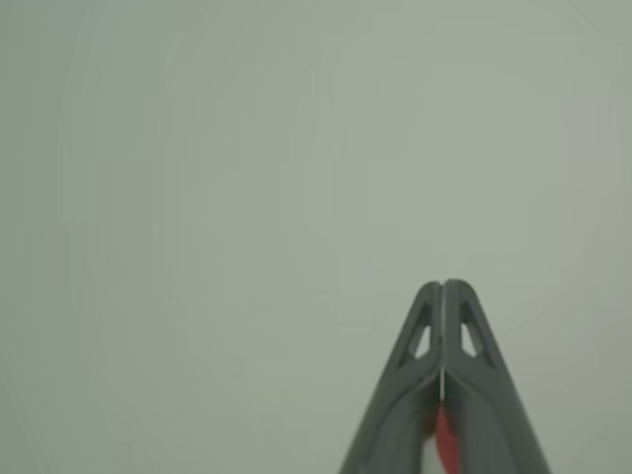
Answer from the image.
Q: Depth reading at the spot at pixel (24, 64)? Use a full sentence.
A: Measured from the camera, the spot at pixel (24, 64) is 47.3 cm away.
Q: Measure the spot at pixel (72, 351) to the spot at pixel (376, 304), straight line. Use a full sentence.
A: In the real scene, the spot at pixel (72, 351) and the spot at pixel (376, 304) are separated by 28.3 cm, point to point.
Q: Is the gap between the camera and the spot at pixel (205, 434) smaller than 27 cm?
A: no
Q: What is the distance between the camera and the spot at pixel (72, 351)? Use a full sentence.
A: As far as I can tell, the spot at pixel (72, 351) is 48.2 cm from the camera.
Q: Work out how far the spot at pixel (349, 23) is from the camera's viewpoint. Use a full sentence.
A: Along the camera's viewing axis, the spot at pixel (349, 23) is 43.2 cm out.
